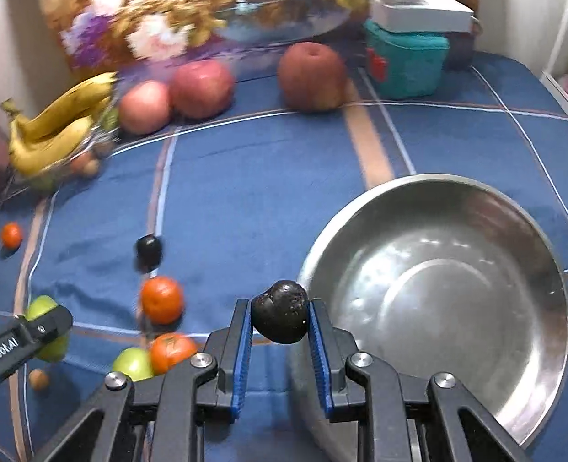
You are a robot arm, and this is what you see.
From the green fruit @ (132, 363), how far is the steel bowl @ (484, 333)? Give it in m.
It's about 0.267 metres.
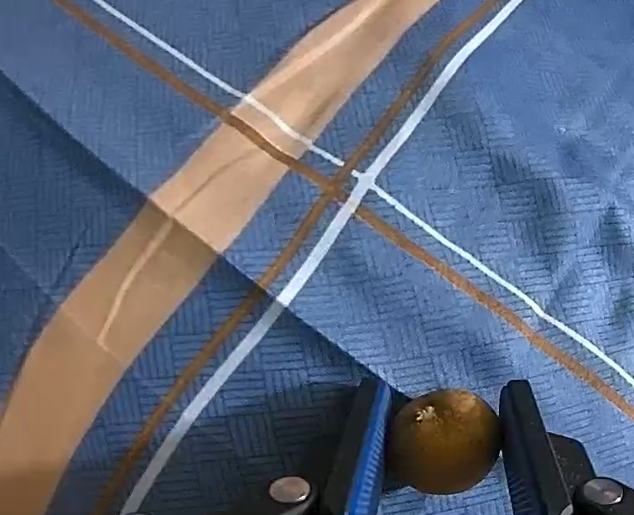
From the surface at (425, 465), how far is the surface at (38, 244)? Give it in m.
It's about 0.116 metres.
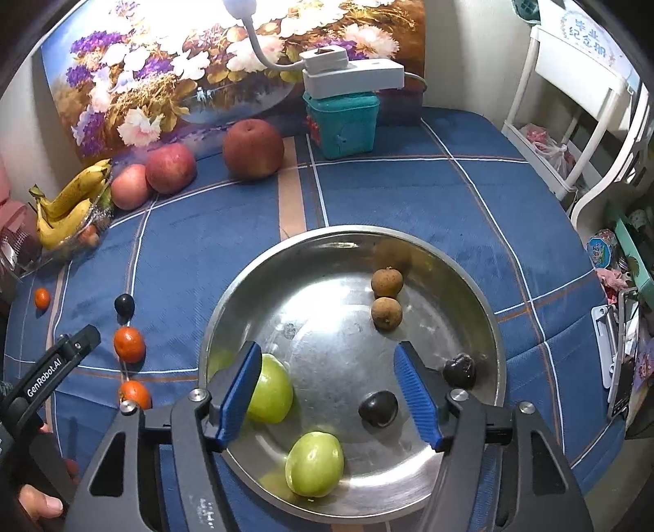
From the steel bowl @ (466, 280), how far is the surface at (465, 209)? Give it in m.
It's about 0.120 metres.
